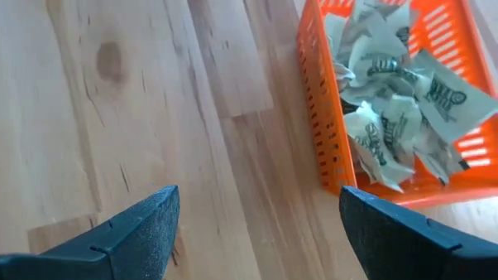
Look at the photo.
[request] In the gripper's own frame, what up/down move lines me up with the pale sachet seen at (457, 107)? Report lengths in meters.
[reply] up by 0.021
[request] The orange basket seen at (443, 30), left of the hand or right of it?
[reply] right
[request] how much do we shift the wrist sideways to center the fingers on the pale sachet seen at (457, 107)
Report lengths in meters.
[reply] right by 0.130
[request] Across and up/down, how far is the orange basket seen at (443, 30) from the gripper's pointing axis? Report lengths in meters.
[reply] right by 0.140; up by 0.069
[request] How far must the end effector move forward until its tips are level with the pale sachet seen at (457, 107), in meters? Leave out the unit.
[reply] 0.074
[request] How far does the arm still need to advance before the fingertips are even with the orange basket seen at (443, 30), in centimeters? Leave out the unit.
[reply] 11.7
